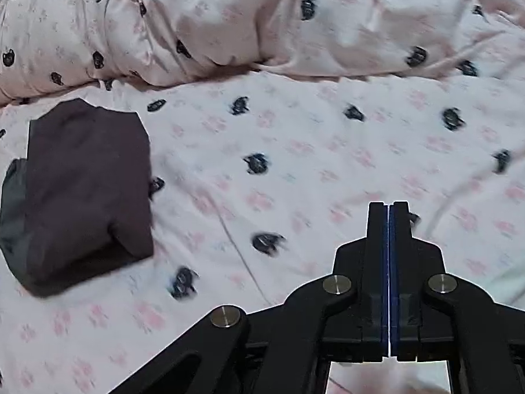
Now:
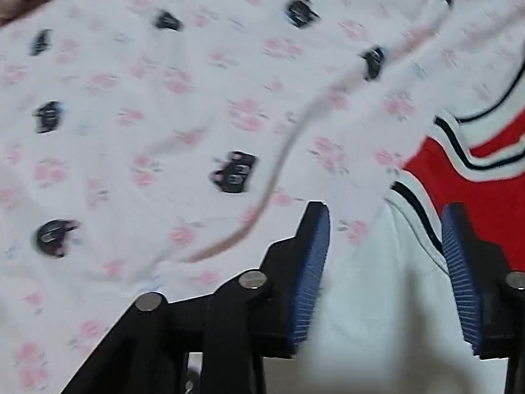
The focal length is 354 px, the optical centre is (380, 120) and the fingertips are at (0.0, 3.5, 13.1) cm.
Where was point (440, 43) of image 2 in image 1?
out of view
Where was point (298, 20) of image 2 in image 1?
[450, 124]
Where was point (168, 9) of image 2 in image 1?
[354, 104]
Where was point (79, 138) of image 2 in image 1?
[285, 183]
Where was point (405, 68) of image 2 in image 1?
[523, 167]
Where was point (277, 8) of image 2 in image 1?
[435, 114]
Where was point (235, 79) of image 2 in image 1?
[405, 162]
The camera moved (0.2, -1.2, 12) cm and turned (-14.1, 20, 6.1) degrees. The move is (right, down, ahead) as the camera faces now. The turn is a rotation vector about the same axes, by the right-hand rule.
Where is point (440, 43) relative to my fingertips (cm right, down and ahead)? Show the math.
Match in image 1: out of view, so can't triangulate
Depth ≈ 31.7 cm
Right of the camera ≈ 5.5 cm
Down from the camera ≈ -7.0 cm
Offset = (right, down, depth) − fingertips = (5.5, -7.0, 31.7) − (0.0, 3.5, 13.1) = (5.5, -10.5, 18.6) cm
Is that point where the fingertips would close? no
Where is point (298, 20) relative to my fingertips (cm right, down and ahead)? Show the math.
Match in image 1: (450, 124)
Lens distortion: too large to triangulate
Depth ≈ 30.4 cm
Right of the camera ≈ -7.4 cm
Down from the camera ≈ -9.0 cm
Offset = (right, down, depth) − fingertips = (-7.4, -9.0, 30.4) − (0.0, 3.5, 13.1) = (-7.4, -12.5, 17.3) cm
Is that point where the fingertips would close? no
